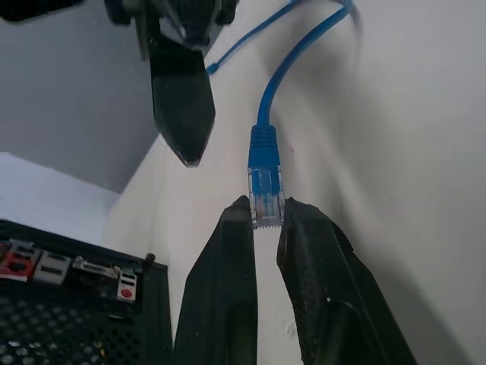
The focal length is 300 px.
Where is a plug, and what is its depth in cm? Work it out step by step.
Position in the image: (267, 199)
Edge pixels: (249, 177), (281, 175)
Span in pixels = sqrt((281 - 249)^2 + (177 - 175)^2) = 32 px
Actual span ≈ 1.0 cm
Distance = focal length * actual span / span in pixels = 300 * 1.0 / 32 = 9.4 cm
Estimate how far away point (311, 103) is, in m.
0.19
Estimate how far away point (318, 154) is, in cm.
16.5
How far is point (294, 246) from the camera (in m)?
0.08
